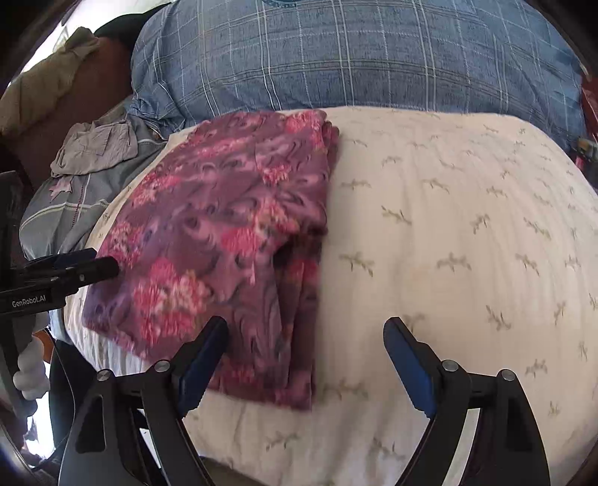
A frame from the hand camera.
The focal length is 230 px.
The camera sees the spot at <296, 286> at a depth of five inches.
The 3D distance between the spot at <447, 153> and the spot at <108, 223> comes to eighteen inches.
The camera is separated from the spot at <447, 153> by seven inches.
The spot at <108, 223> sits ten inches from the camera.
The distance between the camera and the spot at <398, 73> comes out to ten inches.
The z-distance from the camera to the spot at <384, 374> is four inches.
From the viewpoint of this photo, the spot at <214, 396> is five inches away.
The spot at <277, 68> appears at a camera distance of twelve inches.
